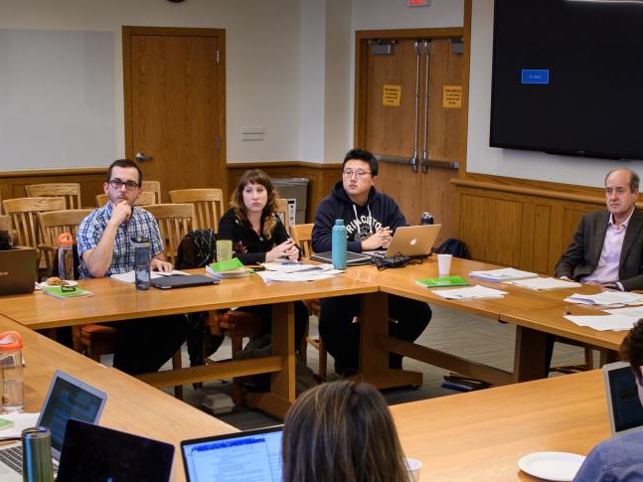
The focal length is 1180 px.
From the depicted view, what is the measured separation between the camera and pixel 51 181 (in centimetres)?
904

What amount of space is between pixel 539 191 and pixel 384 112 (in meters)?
2.21

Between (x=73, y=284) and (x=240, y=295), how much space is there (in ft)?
2.25

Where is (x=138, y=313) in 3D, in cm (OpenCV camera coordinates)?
(-69, 27, 445)

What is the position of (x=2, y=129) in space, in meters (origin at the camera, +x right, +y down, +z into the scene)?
(-2.38, -0.83, 8.83)

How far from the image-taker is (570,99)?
743cm

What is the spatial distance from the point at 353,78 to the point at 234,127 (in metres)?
1.08

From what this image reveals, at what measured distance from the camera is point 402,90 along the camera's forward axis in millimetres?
9348

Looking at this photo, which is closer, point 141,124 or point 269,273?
point 269,273

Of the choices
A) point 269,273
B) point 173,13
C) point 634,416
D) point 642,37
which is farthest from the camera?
point 173,13

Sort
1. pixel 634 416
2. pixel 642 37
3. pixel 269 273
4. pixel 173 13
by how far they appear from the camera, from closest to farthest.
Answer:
pixel 634 416 → pixel 269 273 → pixel 642 37 → pixel 173 13

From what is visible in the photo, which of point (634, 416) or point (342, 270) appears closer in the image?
point (634, 416)

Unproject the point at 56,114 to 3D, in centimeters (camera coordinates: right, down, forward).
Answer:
(-202, -96, 900)

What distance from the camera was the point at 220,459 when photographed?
7.47ft

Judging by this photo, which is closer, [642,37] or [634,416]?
[634,416]

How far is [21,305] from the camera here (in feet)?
14.9

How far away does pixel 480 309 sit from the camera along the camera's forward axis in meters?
4.67

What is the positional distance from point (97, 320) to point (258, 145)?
5788 mm

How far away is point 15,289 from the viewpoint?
4.73 meters

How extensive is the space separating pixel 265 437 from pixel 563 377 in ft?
4.97

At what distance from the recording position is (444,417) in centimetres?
311

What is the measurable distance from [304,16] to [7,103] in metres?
2.64

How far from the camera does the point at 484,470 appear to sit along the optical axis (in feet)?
8.90
